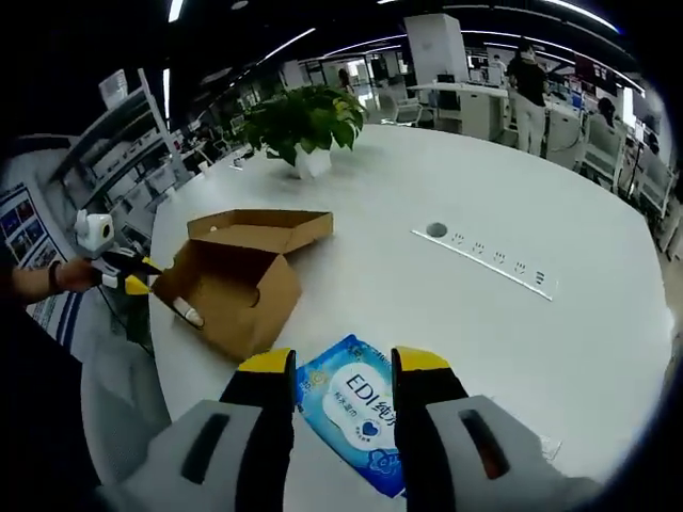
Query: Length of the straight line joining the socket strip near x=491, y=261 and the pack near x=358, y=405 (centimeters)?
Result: approx 29.5 cm
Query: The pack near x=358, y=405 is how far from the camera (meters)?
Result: The depth is 0.186 m.
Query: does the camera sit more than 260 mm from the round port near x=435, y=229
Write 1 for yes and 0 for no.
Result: 1
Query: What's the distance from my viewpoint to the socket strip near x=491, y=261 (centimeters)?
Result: Looks like 31.2 cm.
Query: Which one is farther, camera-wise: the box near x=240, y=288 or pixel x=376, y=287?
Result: The box near x=240, y=288 is deeper.
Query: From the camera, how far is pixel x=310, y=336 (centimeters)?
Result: It's about 30.4 cm away.
